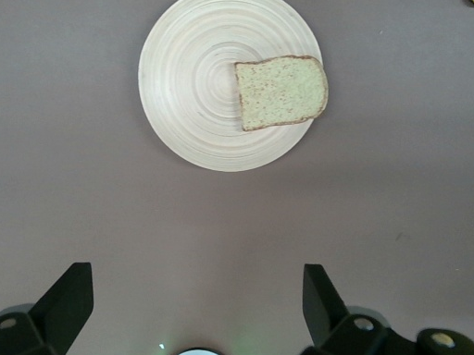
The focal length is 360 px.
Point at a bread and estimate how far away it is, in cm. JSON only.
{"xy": [280, 92], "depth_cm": 58.6}
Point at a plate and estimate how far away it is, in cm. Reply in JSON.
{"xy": [194, 81], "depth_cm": 61.6}
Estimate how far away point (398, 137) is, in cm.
64.0
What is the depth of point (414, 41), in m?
0.61
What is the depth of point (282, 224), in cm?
67.6
